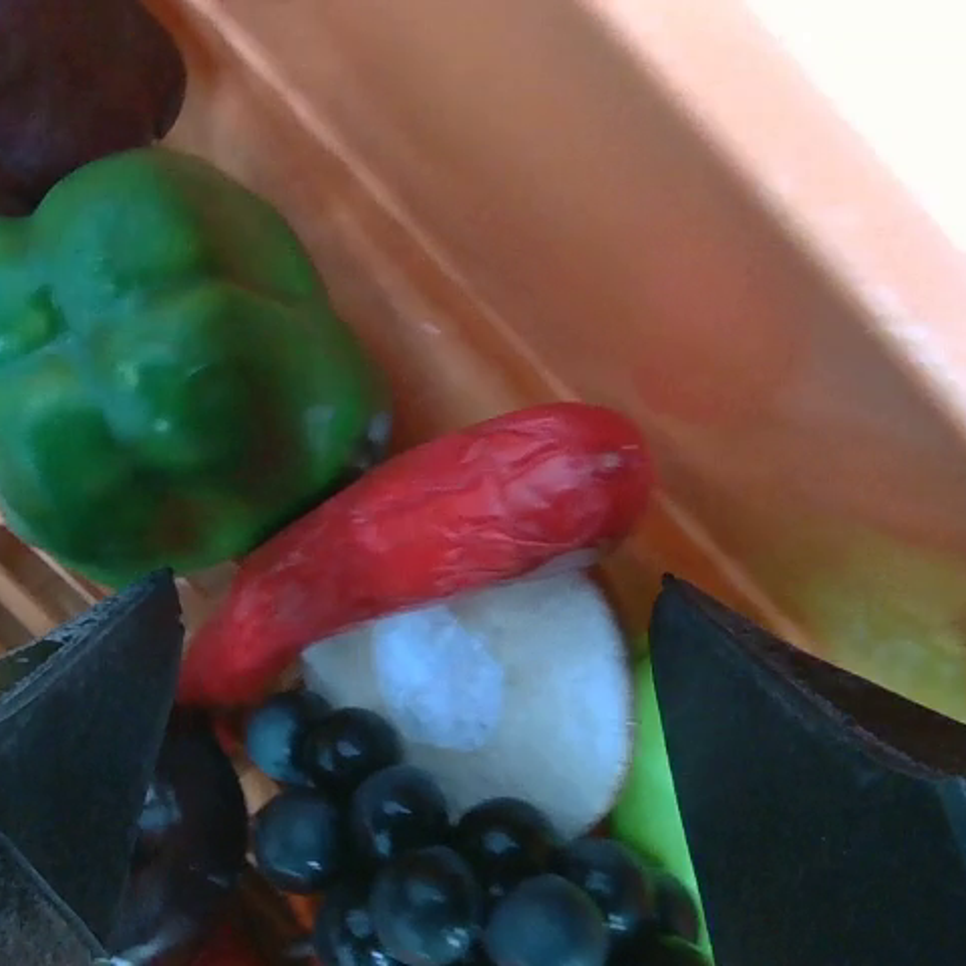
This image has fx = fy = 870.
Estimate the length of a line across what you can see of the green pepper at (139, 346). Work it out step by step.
Actual size ≈ 6.4 cm
Edge pixels: (59, 185), (242, 553)
Size in pixels = √((242 − 59)² + (553 − 185)²) = 411 px
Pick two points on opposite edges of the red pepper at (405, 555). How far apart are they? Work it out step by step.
Actual size ≈ 2.2 cm
Edge pixels: (371, 472), (425, 602)
Size in pixels = √((425 − 371)² + (602 − 472)²) = 141 px
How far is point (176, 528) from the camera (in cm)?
13.7
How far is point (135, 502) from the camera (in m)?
0.13
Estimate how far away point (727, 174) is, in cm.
6.6
